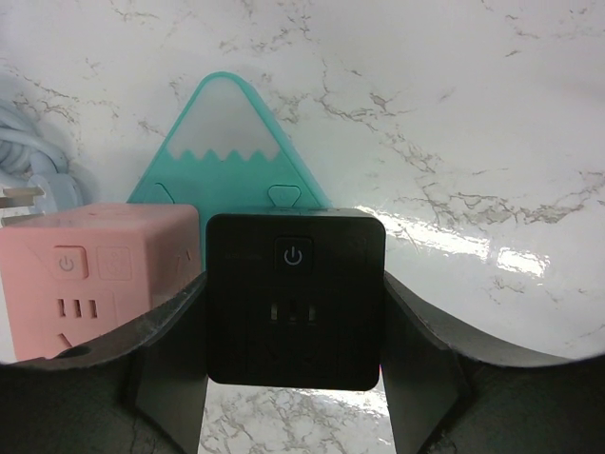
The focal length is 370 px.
Tell me by how much point (77, 82) is farther from the camera than point (356, 313).
11.2 centimeters
I'd like the distance from the camera to point (479, 298).
21.9 centimeters
The pink plug at (94, 275) and point (577, 103): which of them is farther from the lens?
point (577, 103)
